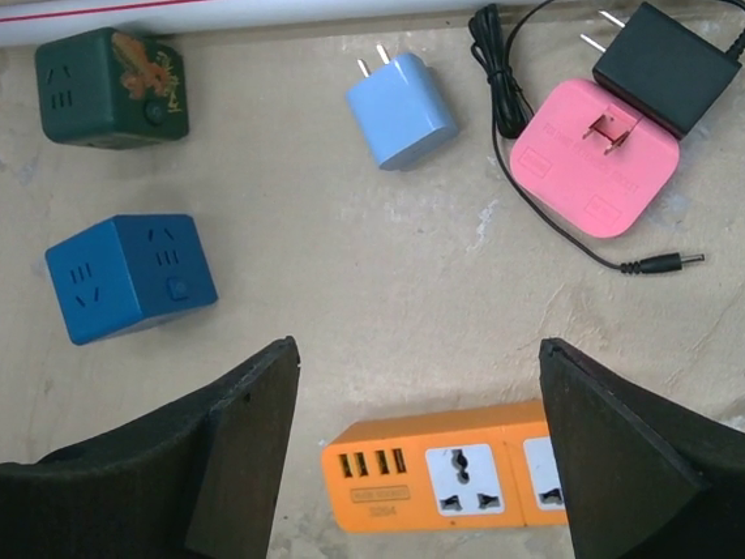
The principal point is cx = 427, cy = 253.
1. From the gripper's fingertips, what is the position of the orange power strip, in inches? Axes: x right, y down, z forward.
(0.3, 3.1, 5.0)
2. Using a camera-centered coordinate system with x right, y down, z forward, where is the blue cube plug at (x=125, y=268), in inches?
(-6.3, 0.3, 11.7)
